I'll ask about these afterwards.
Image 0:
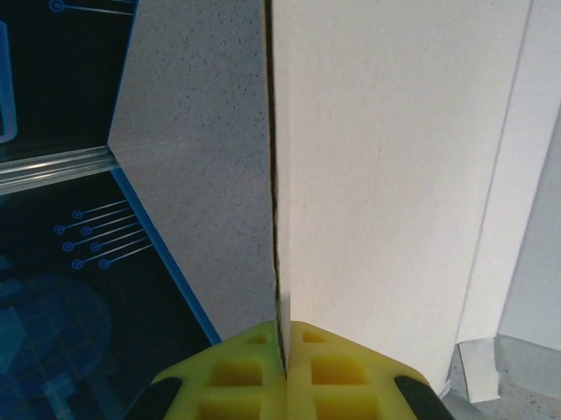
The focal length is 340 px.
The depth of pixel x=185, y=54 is 417 mm.
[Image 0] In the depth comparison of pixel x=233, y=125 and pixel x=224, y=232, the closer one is pixel x=233, y=125.
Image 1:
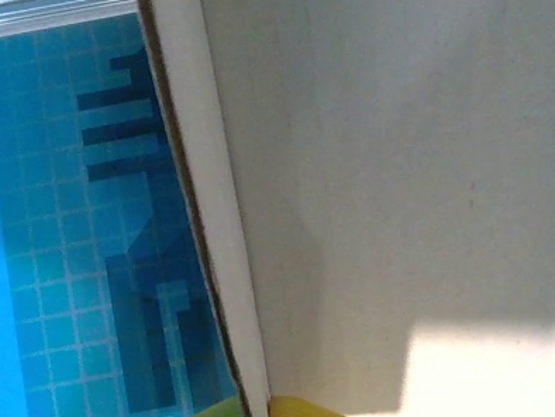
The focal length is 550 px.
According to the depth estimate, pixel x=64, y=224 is 622 mm from the camera.
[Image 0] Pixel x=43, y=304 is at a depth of 547 mm.
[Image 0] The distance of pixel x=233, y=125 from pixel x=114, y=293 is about 405 mm.
